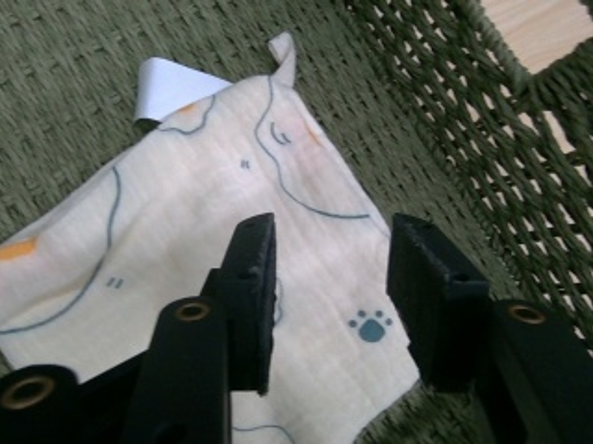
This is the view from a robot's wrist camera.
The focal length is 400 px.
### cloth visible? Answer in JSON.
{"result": true}

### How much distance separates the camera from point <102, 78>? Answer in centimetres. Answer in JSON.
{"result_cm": 18.2}

